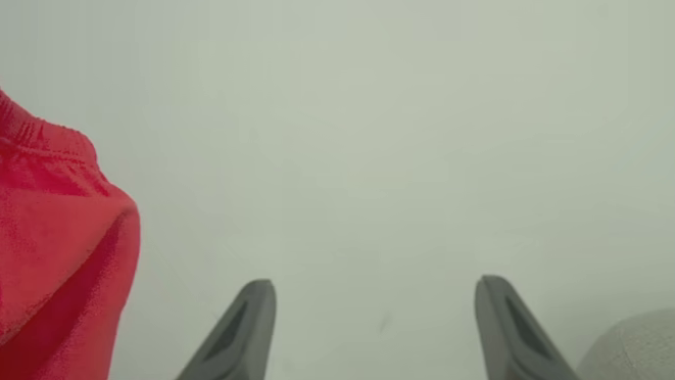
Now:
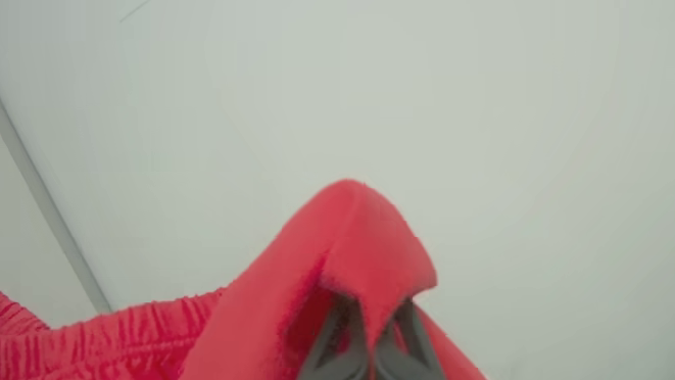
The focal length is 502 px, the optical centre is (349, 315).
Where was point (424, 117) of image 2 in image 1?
out of view
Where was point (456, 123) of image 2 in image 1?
out of view
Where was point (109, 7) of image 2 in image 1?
out of view
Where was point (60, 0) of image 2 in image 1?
out of view
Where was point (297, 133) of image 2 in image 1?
out of view
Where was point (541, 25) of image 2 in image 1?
out of view
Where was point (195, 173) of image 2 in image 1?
out of view
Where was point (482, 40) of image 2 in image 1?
out of view
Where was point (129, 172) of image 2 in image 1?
out of view
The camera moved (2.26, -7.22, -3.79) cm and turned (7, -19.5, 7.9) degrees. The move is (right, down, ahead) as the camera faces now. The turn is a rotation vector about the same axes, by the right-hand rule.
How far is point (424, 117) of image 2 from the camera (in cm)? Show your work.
In image 1: out of view, so can't triangulate
Estimated depth ~ 66.5 cm
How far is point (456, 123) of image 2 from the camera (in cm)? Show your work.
In image 1: out of view, so can't triangulate
Estimated depth ~ 65.0 cm
